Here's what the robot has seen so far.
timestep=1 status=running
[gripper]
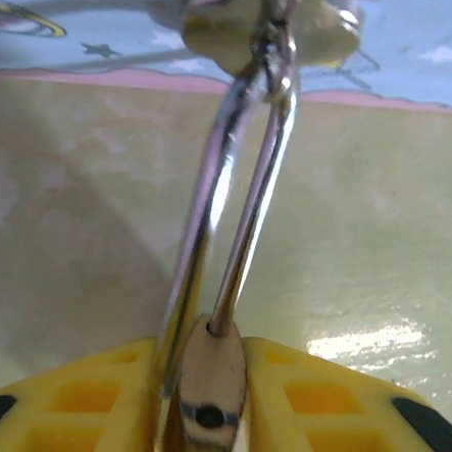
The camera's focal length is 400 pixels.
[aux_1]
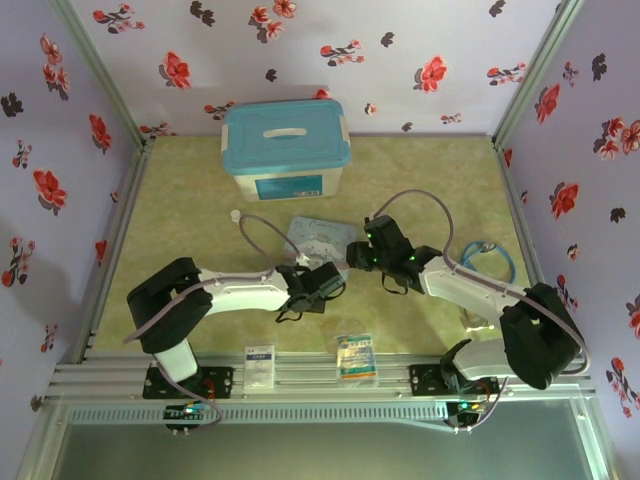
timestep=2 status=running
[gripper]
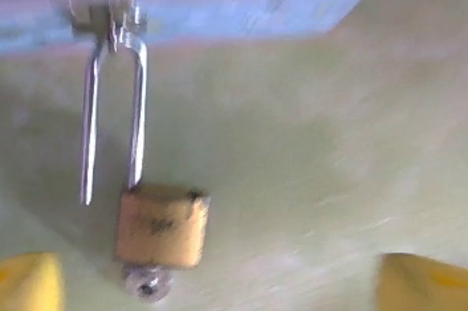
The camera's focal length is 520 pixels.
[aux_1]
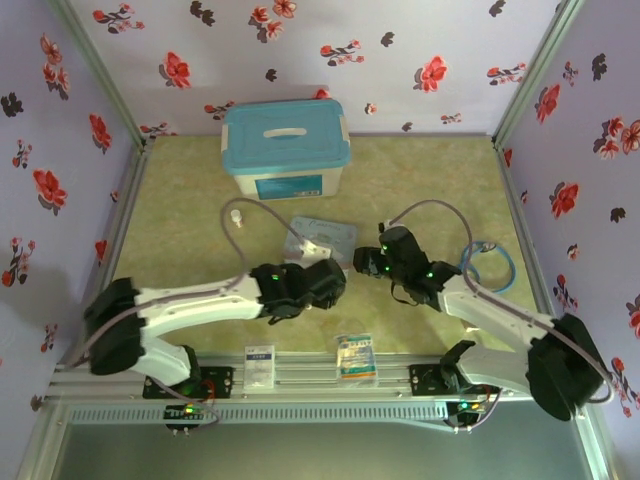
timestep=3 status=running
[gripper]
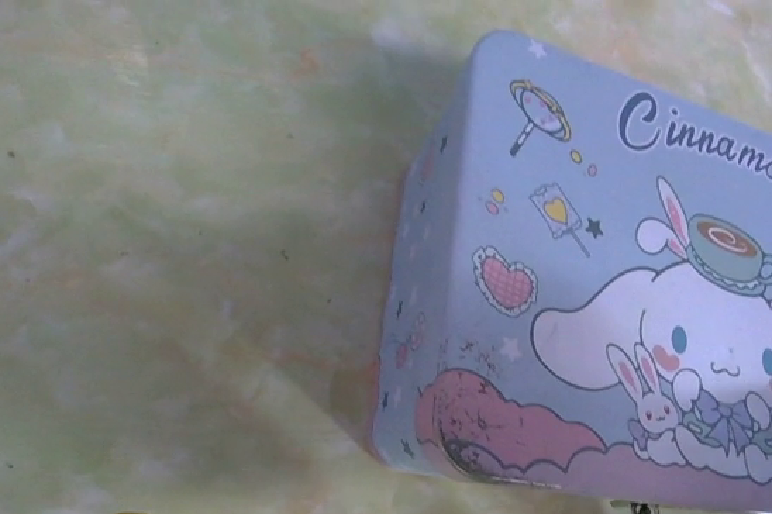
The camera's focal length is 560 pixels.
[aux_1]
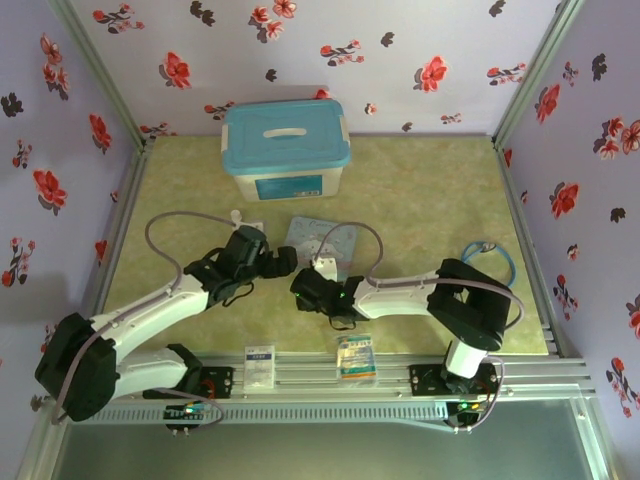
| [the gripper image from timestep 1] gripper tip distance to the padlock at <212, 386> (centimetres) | 2.3 |
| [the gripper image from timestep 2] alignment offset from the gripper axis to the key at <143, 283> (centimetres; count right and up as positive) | (-2.6, -8.2) |
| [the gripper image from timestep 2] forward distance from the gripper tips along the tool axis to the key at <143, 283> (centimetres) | 6.0 |
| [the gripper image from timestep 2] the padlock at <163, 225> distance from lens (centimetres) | 17.5 |
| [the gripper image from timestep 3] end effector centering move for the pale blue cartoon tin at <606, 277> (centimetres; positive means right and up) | (4.8, 1.1) |
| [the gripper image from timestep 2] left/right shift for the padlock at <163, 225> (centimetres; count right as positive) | -1.8 |
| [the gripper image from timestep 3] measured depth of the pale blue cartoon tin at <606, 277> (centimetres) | 15.3 |
